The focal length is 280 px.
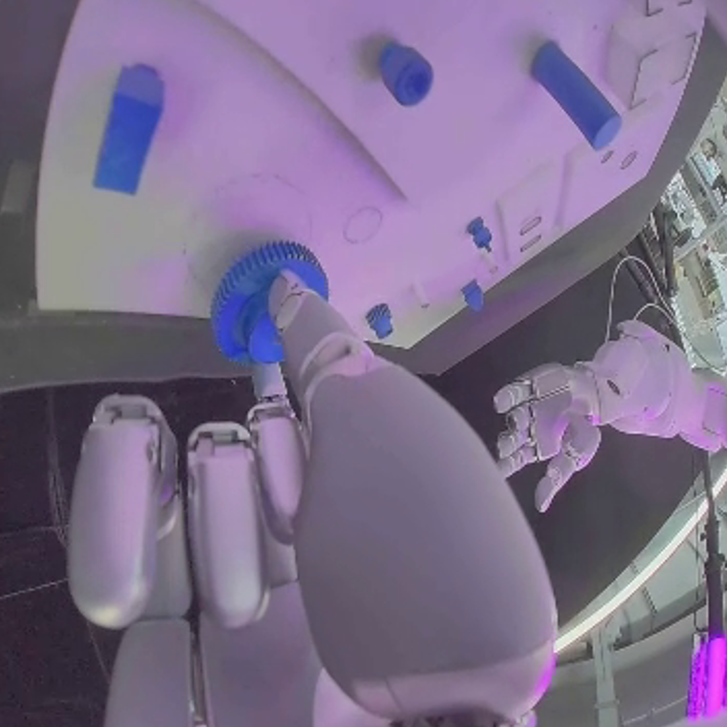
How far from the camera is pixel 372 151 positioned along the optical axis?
101 mm

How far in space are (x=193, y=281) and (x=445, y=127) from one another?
13.3cm

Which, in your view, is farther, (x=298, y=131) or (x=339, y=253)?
(x=339, y=253)

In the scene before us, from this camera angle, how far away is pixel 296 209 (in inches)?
4.91

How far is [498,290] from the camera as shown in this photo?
372 mm

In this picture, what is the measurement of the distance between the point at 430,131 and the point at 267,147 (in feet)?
0.216

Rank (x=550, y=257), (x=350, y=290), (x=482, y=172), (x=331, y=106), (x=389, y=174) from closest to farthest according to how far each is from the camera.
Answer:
(x=331, y=106)
(x=389, y=174)
(x=482, y=172)
(x=350, y=290)
(x=550, y=257)

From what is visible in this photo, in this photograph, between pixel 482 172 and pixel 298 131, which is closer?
pixel 298 131

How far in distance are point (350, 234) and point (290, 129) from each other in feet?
0.233

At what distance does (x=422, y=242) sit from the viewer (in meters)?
0.197

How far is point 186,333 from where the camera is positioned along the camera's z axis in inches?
6.22

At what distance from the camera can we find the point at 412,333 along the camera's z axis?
0.372 metres

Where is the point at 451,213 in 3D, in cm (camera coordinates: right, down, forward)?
(6.1, -8.4, 18.0)

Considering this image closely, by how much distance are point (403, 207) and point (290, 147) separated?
0.080 meters

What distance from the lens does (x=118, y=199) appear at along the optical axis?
2.82 inches

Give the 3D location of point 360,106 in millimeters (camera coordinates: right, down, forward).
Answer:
(0, -71, 82)

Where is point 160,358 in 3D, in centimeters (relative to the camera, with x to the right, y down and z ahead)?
(-14.0, -0.7, 16.2)

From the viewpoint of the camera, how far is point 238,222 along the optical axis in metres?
0.114

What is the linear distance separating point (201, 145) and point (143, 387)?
169 millimetres

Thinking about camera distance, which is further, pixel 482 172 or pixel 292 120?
pixel 482 172

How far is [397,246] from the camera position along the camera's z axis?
19.0 centimetres

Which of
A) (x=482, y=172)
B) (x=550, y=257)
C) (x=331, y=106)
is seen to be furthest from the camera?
(x=550, y=257)

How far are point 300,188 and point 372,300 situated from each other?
0.130 m
